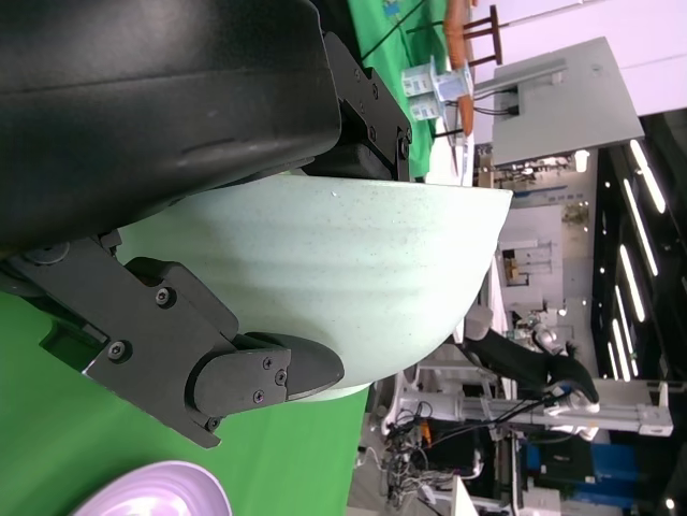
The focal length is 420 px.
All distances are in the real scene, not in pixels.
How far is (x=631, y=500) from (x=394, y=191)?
7428 millimetres

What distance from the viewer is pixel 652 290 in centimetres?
580.0

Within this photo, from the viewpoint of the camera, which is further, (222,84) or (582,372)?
(582,372)

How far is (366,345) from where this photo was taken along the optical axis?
16.6cm

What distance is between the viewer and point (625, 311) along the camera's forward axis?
6022 millimetres

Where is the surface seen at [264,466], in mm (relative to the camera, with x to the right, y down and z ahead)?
(-96, 229, 461)

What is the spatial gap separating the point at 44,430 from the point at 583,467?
3.371 metres

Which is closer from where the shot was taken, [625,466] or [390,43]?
[390,43]

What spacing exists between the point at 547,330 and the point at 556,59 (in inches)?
54.56

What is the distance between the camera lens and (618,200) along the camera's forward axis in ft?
18.812

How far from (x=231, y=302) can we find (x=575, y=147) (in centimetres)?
113.2

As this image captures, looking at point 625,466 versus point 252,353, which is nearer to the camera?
point 252,353

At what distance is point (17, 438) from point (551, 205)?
6.705 metres

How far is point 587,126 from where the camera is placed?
1.085 meters

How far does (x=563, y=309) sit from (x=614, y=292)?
0.732 m

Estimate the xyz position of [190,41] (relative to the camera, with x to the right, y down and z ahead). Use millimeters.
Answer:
(-26, -35, 67)

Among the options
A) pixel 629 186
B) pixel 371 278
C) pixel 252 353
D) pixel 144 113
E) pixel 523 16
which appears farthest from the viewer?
pixel 629 186

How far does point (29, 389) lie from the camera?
25.9 cm

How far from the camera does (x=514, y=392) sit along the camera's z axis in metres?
2.893

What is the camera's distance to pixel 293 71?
8.5 centimetres

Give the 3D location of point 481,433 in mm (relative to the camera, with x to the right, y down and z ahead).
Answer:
(917, 1228, 2927)

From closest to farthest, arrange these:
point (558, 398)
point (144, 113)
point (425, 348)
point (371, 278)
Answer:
point (144, 113) < point (371, 278) < point (425, 348) < point (558, 398)

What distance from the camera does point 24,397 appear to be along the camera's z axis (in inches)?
10.09
